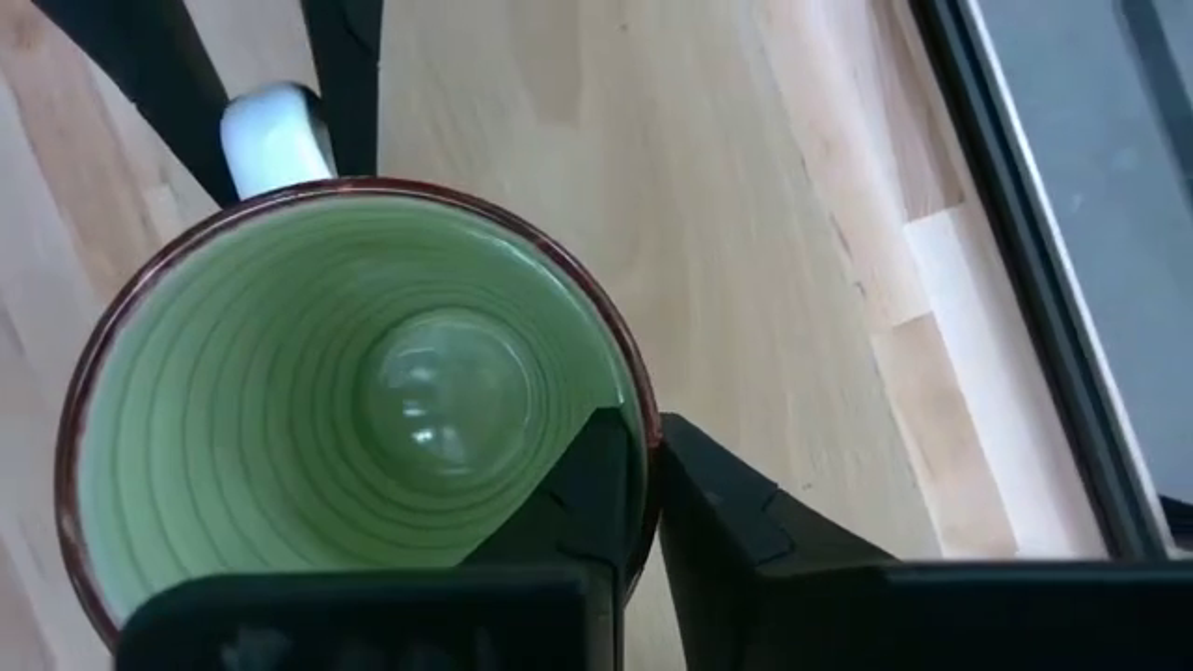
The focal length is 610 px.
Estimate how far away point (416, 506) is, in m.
0.154
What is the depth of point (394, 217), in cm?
10.0
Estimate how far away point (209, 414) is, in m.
0.112
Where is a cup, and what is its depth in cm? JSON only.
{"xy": [358, 355], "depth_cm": 15.5}
